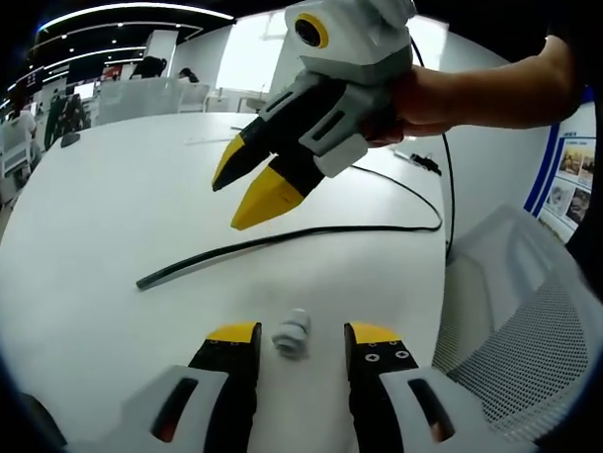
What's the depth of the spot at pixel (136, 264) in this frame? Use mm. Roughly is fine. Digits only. 140
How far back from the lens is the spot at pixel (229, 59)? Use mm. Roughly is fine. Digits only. 3248
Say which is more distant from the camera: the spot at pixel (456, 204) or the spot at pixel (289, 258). spot at pixel (456, 204)
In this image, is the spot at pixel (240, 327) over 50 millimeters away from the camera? yes
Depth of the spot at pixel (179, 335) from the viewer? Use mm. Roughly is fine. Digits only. 110
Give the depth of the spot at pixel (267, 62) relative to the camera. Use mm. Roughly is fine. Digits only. 2841
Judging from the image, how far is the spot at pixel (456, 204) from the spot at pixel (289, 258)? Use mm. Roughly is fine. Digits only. 2524
